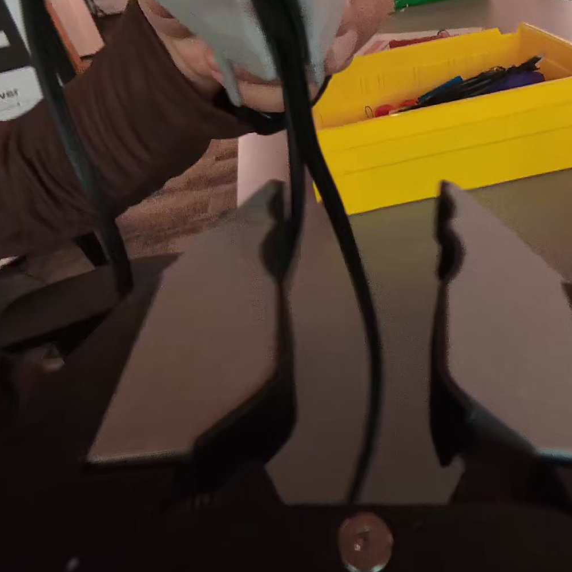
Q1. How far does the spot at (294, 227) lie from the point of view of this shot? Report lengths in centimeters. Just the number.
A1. 14.0

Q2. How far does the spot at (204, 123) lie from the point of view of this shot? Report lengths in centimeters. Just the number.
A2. 28.9

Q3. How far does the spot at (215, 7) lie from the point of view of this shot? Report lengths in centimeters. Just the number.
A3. 9.1

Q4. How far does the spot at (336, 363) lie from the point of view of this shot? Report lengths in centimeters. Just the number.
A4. 33.2

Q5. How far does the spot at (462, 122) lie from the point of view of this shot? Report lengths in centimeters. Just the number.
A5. 38.0

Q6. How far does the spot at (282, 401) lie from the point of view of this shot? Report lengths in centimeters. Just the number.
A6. 7.6

